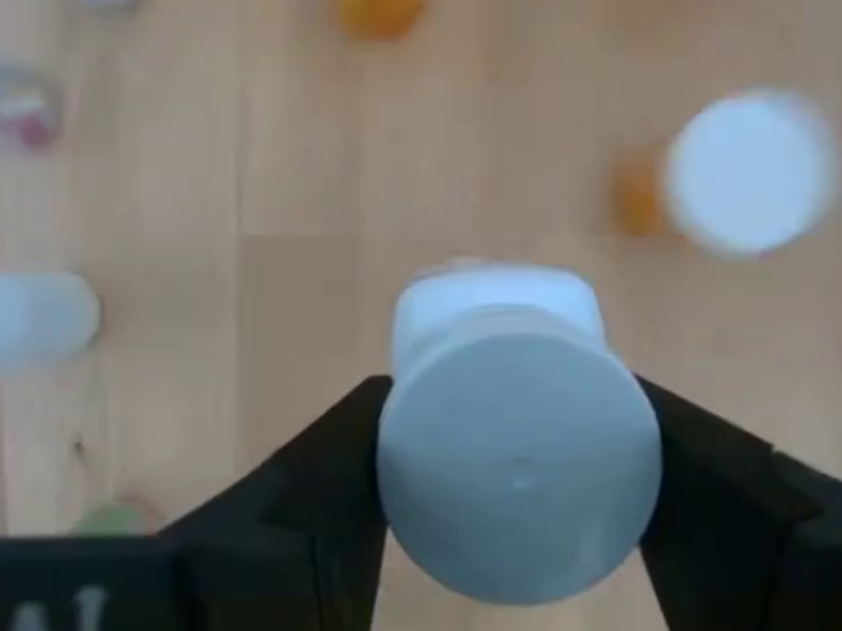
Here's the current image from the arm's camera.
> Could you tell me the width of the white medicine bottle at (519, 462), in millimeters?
38 millimeters
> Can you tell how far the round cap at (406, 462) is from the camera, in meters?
0.080 meters
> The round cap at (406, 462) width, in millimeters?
39 millimeters
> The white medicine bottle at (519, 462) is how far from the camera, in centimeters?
8.0 centimeters
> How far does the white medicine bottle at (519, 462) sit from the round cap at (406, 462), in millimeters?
15 millimeters
